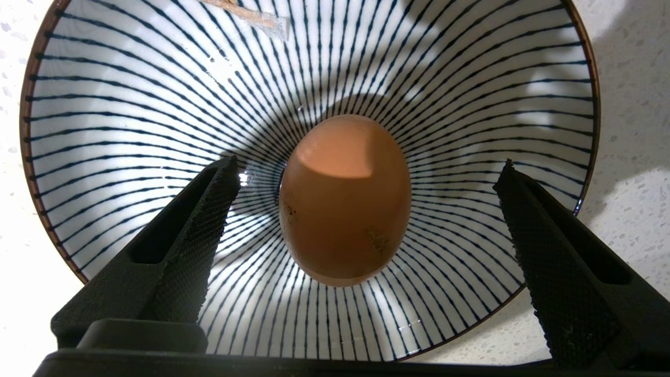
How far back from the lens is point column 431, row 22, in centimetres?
11.2
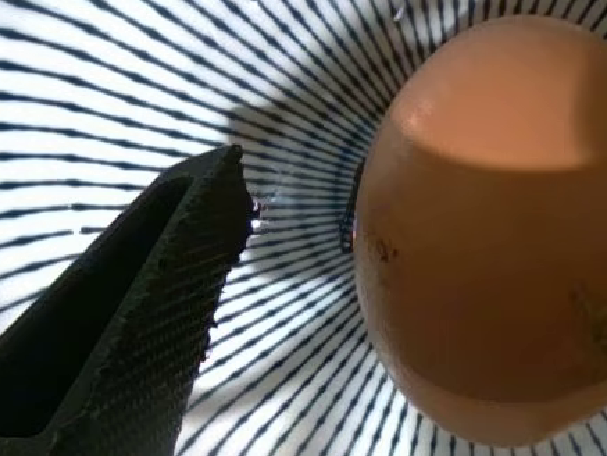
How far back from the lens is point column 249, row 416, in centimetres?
16.6
